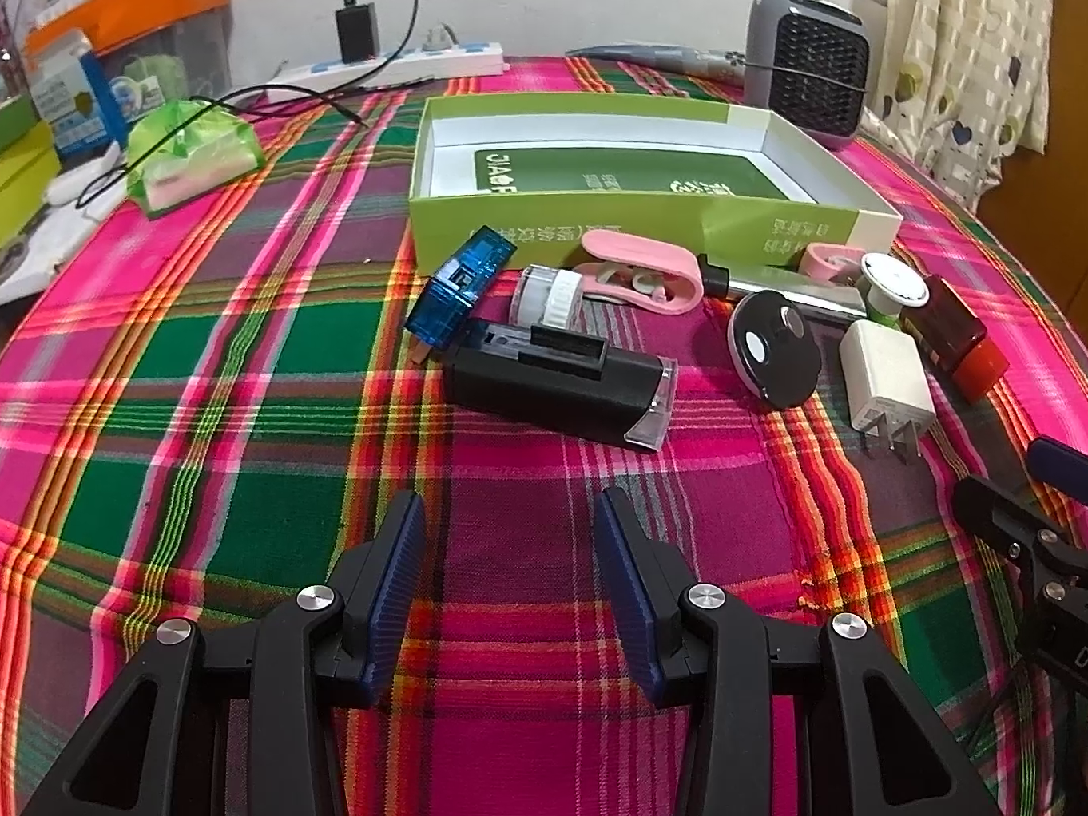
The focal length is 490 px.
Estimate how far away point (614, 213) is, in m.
0.18
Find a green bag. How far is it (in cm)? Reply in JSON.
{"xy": [190, 154], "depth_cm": 24.2}
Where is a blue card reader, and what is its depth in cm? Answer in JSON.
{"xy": [459, 295], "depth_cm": 14.1}
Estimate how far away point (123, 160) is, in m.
0.37
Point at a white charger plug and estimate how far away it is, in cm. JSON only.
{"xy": [887, 382], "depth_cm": 13.1}
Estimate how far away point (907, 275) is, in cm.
15.2
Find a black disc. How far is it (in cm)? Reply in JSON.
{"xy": [773, 350], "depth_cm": 14.3}
